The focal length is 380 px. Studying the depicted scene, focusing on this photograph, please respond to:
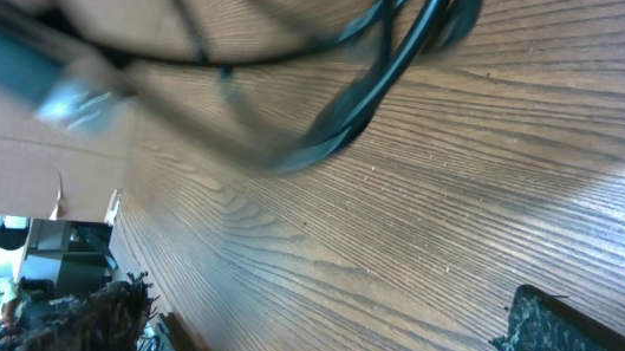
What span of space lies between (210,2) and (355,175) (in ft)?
1.533

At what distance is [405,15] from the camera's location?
30.4cm

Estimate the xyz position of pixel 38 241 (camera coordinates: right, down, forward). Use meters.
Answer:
(-2.286, 0.550, 3.310)

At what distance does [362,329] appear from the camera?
0.296 metres

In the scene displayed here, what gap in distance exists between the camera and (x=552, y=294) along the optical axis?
20.0 centimetres

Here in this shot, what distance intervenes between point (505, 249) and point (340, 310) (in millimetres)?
146

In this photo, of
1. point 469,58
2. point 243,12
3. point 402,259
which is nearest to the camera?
point 469,58

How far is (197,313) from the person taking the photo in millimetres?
505

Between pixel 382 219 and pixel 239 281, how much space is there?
0.713 ft

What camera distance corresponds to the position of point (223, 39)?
56.8 centimetres

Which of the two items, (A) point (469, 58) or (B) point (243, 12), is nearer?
(A) point (469, 58)

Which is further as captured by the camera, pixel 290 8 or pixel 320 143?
pixel 290 8

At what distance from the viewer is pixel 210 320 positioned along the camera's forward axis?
47.8 centimetres

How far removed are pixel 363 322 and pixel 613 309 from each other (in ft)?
0.543

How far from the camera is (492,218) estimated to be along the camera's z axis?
0.230 m

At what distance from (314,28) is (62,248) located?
3.796 m

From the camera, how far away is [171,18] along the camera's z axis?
0.776m

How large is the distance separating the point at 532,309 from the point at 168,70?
77.4 cm

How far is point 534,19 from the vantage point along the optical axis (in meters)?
0.224

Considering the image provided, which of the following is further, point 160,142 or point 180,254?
point 160,142

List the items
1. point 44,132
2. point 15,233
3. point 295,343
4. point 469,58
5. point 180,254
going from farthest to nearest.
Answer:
1. point 15,233
2. point 44,132
3. point 180,254
4. point 295,343
5. point 469,58

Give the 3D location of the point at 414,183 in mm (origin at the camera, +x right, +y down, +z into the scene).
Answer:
(74, 6, 277)

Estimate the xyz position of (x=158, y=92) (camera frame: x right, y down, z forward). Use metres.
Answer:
(-0.304, -0.164, 0.768)
